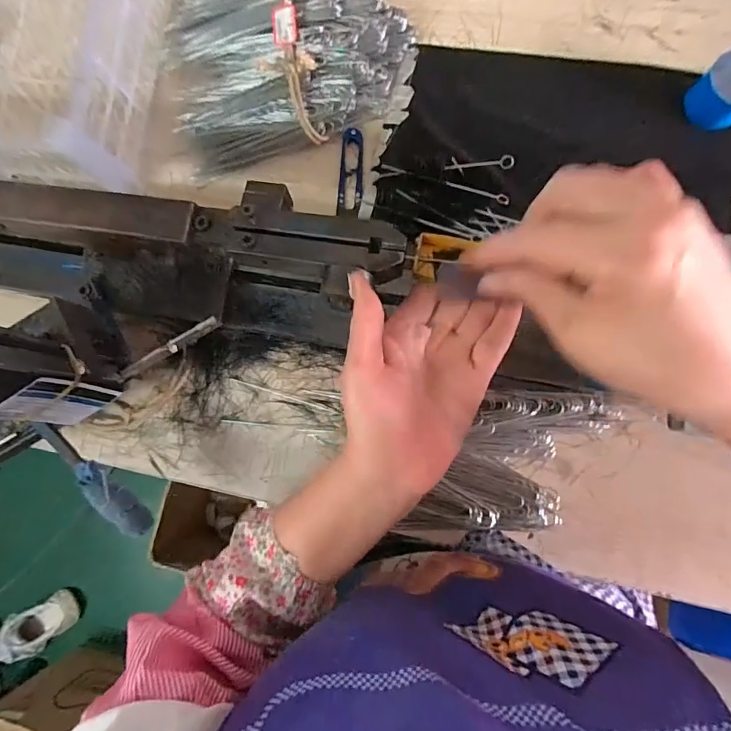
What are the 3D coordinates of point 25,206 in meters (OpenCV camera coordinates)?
(-0.246, -0.114, 0.305)

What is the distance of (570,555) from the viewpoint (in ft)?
1.349

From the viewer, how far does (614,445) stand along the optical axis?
1.355 ft

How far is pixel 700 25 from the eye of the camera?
446 mm

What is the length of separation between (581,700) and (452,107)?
1.564 feet

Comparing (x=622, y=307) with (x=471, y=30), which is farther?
(x=471, y=30)

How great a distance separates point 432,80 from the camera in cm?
45.7

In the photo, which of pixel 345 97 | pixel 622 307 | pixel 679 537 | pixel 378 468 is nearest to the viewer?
pixel 622 307

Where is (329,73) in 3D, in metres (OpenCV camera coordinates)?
(-0.037, -0.284, 0.437)

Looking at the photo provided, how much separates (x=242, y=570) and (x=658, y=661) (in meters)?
0.228

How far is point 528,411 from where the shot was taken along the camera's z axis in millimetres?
408

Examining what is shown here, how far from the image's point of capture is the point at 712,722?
0.615 feet

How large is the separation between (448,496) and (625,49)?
459 mm

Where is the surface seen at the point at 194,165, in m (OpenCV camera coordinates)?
(-0.183, -0.211, 0.462)

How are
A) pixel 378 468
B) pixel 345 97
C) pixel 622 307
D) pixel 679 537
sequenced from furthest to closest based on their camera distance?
pixel 345 97 → pixel 679 537 → pixel 378 468 → pixel 622 307

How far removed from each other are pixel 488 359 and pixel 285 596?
199 mm

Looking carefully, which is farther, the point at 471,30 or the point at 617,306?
the point at 471,30

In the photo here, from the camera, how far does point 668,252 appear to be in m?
0.172

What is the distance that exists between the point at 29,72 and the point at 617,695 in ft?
2.378

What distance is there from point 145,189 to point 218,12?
0.203 m

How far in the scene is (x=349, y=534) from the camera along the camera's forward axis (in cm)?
27.9

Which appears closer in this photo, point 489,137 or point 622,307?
point 622,307

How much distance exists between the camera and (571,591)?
11.51 inches
